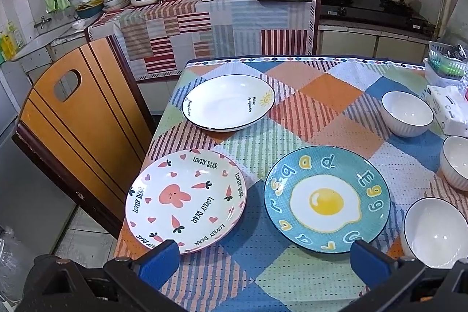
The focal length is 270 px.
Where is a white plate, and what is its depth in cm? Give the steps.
Position in the image: (229, 102)
Endpoints: (182, 109), (275, 97)
Span in the image = sqrt((275 - 182)^2 + (109 - 97)^2) = 94 px
Actual span ≈ 20.4 cm
Distance = focal length * actual span / span in the image = 270 * 20.4 / 94 = 58.6 cm
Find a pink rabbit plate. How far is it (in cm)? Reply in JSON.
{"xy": [185, 200], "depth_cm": 43.8}
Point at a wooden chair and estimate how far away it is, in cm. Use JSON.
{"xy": [76, 124], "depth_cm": 52.4}
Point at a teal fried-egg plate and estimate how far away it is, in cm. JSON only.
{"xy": [327, 199], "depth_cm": 42.6}
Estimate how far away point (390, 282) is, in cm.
7.5
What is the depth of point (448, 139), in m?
0.430
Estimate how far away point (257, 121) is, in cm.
56.3
